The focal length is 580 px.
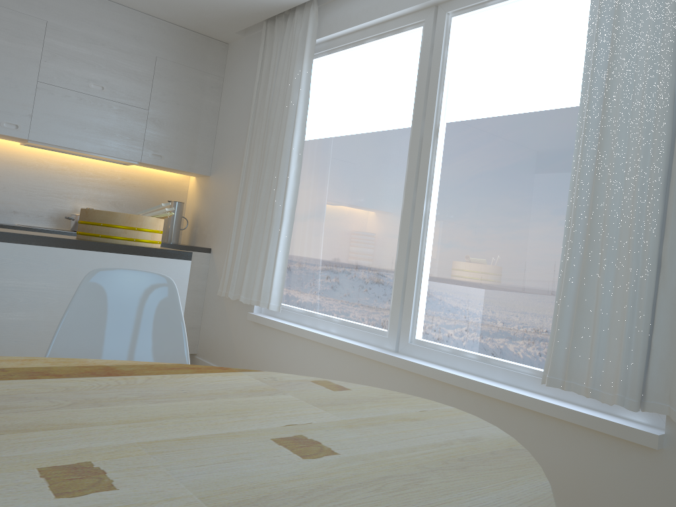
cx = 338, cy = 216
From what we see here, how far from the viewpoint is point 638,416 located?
2.15 m

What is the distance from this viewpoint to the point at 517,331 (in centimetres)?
262

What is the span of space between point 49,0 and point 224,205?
1.90m

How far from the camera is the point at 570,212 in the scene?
2376mm

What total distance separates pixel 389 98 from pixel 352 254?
959mm

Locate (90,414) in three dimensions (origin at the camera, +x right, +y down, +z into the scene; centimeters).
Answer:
(-38, 30, 90)

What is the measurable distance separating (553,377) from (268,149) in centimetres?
253

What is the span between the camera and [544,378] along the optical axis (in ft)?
7.64

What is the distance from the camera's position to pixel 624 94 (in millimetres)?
2201

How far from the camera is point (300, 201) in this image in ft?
13.3

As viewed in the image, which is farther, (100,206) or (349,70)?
(100,206)

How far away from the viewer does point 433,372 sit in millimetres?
2768

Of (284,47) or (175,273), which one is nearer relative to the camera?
(175,273)

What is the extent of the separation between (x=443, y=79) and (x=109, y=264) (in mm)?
1922

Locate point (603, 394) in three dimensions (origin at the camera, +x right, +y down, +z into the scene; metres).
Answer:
(0.94, 0.63, 2.07)

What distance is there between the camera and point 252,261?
4.00 m

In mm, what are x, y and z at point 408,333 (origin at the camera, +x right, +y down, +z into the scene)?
(372, 610, 3064)

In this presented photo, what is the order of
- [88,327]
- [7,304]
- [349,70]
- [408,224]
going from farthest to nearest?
[349,70] > [408,224] > [7,304] > [88,327]

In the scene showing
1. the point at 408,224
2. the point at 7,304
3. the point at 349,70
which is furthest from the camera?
the point at 349,70

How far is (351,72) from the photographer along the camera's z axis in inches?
150

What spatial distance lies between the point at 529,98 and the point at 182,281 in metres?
1.82

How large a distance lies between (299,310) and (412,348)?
1045 millimetres
